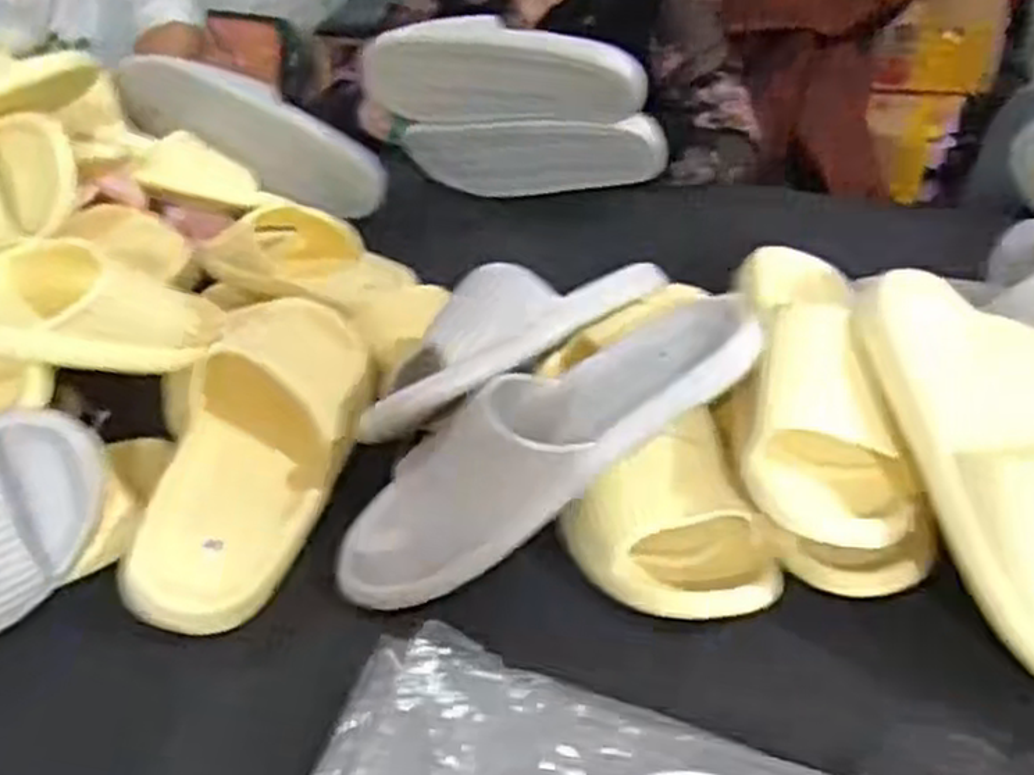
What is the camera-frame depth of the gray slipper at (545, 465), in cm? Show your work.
Edges: (339, 591), (730, 294)
Physical size parallel to the image plane ≈ 28.6 cm
Size in pixels = √((730 − 339)² + (591 − 294)²) = 491 px
Focal length ≈ 1000 px
Depth = focal length × physical size ÷ size in pixels = 1000 × 28.6 ÷ 491 = 58.2 cm
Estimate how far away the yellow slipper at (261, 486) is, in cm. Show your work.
Edges: (319, 303), (166, 630)
Physical size parallel to the image plane ≈ 23.2 cm
Size in pixels = √((319 − 166)² + (630 − 303)²) = 361 px
Depth = focal length × physical size ÷ size in pixels = 1000 × 23.2 ÷ 361 = 64.3 cm
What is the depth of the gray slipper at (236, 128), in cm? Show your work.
Edges: (118, 67), (385, 198)
Physical size parallel to the image plane ≈ 29.2 cm
Size in pixels = √((385 − 118)² + (198 − 67)²) = 297 px
Depth = focal length × physical size ÷ size in pixels = 1000 × 29.2 ÷ 297 = 98.3 cm
